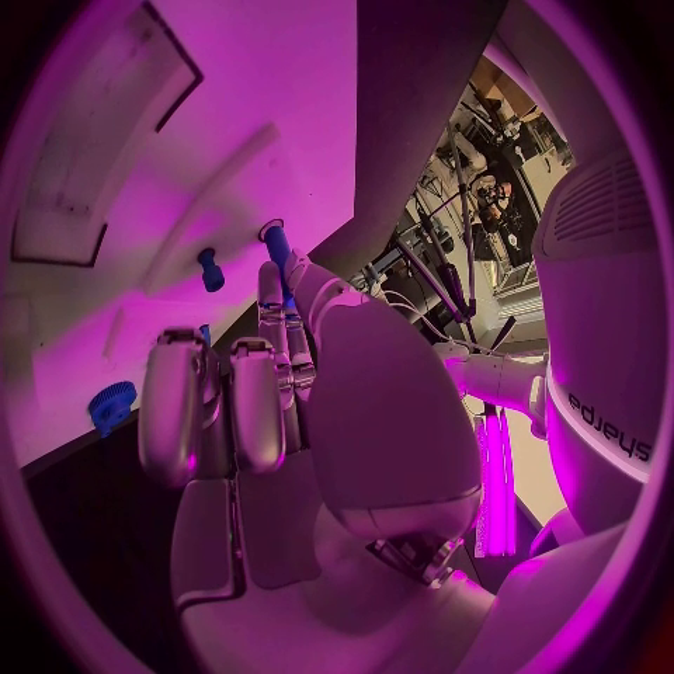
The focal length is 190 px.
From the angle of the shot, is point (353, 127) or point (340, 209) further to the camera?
point (340, 209)

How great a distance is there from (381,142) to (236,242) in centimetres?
13.7

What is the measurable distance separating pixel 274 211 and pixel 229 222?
3.5 centimetres

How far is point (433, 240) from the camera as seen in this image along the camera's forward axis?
59.8 centimetres

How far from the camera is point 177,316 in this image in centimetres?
13.1

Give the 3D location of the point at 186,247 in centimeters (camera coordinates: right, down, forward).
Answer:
(-8.4, -4.1, 8.6)

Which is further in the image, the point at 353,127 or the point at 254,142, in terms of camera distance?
the point at 353,127

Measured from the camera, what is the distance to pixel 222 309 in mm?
186

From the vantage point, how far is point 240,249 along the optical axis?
12.7 cm

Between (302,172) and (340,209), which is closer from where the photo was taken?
(302,172)

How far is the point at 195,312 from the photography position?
5.82 inches

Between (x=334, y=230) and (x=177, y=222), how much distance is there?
0.192 m

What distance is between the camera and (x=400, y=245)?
56.7 cm

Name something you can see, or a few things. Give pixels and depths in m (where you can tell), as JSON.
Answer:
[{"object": "peg", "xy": [275, 249], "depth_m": 0.124}, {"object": "gear", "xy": [111, 406]}]

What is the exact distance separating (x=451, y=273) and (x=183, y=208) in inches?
27.85

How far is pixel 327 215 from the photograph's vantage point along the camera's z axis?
0.601ft

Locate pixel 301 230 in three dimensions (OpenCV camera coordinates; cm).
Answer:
(-3.0, -8.2, 17.2)

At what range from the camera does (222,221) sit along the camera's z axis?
0.092 m
